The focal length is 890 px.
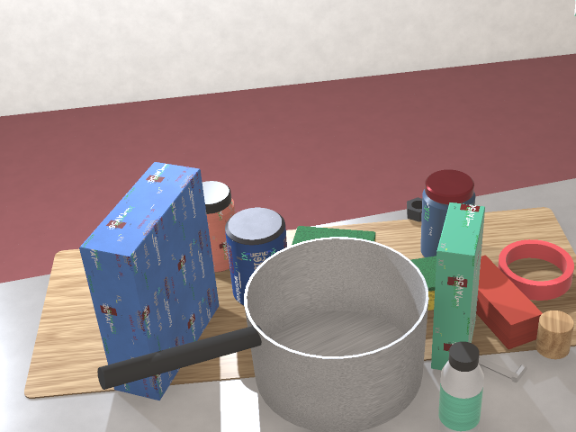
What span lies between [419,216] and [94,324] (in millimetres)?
466

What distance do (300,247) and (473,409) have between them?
10.71 inches

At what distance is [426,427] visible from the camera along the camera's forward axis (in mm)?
959

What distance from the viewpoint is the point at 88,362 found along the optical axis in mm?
1069

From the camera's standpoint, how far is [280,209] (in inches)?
115.54

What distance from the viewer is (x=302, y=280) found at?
3.518ft

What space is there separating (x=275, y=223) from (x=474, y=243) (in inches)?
10.31

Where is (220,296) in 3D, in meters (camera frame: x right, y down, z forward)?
(-0.087, 0.104, 1.151)

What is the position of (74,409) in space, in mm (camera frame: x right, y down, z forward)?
(-241, 219, 1011)

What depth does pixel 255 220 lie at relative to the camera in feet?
3.588

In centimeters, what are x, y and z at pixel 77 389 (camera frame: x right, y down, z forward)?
(-24.2, 20.0, 103.4)

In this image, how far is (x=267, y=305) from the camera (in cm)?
104.9

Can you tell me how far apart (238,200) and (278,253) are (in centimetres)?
196.9

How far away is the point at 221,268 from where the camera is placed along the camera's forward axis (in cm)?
118.2

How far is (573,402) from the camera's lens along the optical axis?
97.5 cm

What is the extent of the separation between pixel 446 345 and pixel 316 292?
7.00 inches

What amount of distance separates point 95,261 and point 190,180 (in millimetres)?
149

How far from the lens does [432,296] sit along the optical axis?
1091 mm
